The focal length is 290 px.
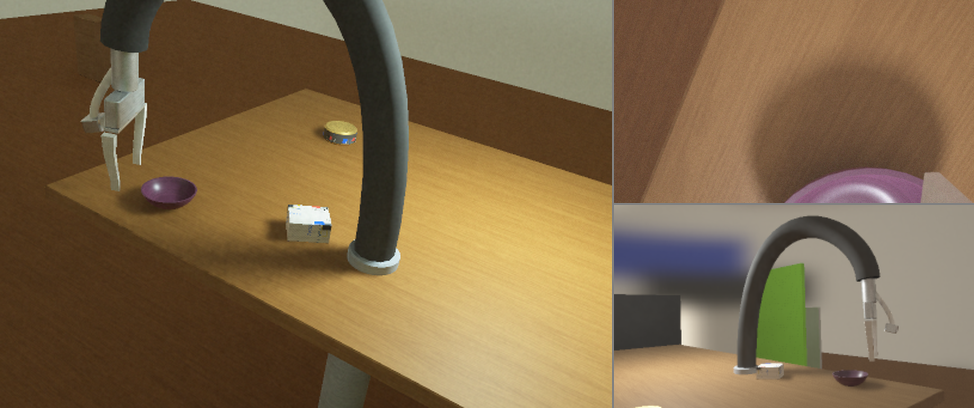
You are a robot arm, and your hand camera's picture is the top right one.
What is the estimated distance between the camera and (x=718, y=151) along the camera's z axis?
0.15 meters

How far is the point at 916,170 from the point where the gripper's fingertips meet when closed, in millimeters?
109

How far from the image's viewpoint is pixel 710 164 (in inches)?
6.08

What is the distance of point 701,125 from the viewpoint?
149 millimetres

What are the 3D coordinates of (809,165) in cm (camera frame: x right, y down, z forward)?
(0.8, 3.5, 15.7)

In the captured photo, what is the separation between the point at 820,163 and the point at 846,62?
57mm

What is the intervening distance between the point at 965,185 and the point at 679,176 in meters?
0.16

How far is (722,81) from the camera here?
14.3 centimetres

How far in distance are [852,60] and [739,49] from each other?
56 millimetres

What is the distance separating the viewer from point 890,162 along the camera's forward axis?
158 mm

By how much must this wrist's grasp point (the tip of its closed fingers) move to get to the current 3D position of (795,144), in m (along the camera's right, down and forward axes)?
(0.010, -0.005, 0.069)

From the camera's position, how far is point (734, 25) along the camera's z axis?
0.448ft

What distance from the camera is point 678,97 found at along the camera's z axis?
913 mm

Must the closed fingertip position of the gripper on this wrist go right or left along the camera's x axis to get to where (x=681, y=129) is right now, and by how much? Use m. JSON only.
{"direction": "left", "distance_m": 0.049}

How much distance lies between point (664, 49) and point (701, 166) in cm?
82.1

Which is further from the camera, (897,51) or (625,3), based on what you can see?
(625,3)

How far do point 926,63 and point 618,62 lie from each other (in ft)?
3.13

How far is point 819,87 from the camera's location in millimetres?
146

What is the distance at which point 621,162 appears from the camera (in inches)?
37.86

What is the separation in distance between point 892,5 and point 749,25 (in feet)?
0.23

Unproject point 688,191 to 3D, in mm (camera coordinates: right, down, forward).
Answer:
(-58, 50, 158)

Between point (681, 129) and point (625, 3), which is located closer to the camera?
point (681, 129)

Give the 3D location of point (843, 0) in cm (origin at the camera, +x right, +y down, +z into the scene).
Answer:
(2.3, -4.8, 13.6)

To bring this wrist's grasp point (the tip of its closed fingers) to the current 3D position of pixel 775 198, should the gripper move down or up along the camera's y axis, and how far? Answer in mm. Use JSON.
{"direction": "down", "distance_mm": 27}

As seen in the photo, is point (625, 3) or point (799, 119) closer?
point (799, 119)
